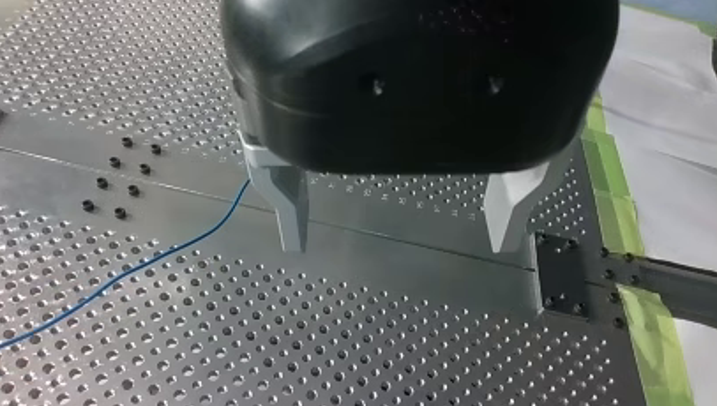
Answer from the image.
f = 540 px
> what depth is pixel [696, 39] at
102.5 cm.
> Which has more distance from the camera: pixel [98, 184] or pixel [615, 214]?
Pixel [615, 214].
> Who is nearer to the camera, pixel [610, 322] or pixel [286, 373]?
Pixel [286, 373].
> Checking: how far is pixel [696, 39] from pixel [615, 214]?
59.8 cm.
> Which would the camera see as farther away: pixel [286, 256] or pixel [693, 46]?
Pixel [693, 46].
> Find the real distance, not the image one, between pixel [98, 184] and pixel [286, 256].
19.5 cm.
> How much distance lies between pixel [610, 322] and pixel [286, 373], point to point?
32.7 cm.
